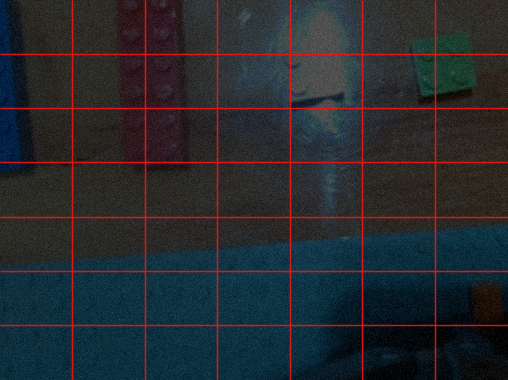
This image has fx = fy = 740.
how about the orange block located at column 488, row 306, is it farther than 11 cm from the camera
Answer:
Yes.
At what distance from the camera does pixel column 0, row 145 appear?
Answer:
Around 21.5 cm.
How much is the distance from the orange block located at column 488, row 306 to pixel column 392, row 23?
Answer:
Around 8.6 cm.
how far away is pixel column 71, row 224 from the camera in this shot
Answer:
Around 22.3 cm.
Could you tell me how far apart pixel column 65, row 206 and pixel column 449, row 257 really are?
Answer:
Around 11.1 cm.
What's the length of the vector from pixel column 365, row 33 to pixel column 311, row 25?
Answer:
Around 1.6 cm.
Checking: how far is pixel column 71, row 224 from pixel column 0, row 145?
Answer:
Around 2.9 cm.
